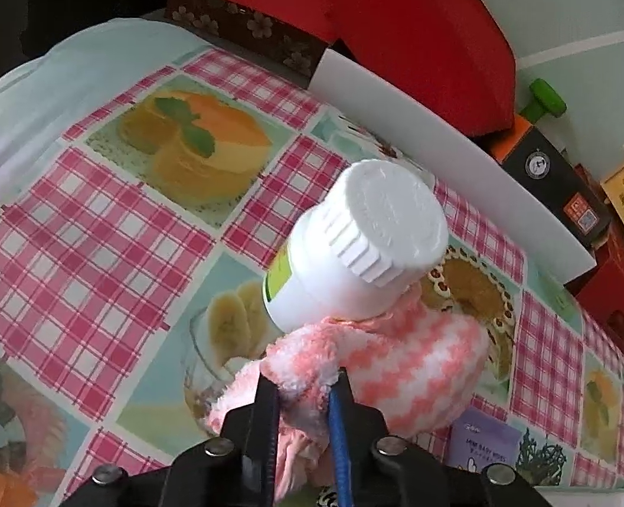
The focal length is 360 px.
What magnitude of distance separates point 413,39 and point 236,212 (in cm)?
24.0

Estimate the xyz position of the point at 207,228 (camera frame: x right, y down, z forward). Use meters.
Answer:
(-0.061, -0.015, 0.207)

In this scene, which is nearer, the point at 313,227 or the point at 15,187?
the point at 313,227

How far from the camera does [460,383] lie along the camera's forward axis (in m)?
0.15

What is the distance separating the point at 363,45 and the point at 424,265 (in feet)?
0.94

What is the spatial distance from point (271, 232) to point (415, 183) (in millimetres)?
107

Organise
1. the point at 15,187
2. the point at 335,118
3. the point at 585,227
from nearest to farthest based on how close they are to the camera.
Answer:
the point at 15,187, the point at 335,118, the point at 585,227

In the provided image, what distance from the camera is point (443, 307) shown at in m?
0.25

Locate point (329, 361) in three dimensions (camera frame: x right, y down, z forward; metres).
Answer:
(0.006, 0.035, 0.113)

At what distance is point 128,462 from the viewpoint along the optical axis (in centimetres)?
13.1

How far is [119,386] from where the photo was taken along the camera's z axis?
0.15 meters

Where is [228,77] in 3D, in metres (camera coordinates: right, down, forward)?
(-0.070, -0.154, 0.281)

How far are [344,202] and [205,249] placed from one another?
10.6 cm

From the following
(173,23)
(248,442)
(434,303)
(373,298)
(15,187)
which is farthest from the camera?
(173,23)

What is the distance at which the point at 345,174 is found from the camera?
130 mm

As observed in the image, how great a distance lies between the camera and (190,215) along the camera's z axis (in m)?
0.21

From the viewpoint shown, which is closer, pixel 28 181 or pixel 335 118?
pixel 28 181

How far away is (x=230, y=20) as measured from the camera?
0.44 meters

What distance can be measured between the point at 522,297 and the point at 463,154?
152 mm

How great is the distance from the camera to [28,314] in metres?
0.14

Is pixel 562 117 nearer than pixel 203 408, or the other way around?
pixel 203 408

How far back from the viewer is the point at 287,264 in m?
0.16

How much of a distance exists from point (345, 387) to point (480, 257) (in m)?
0.23
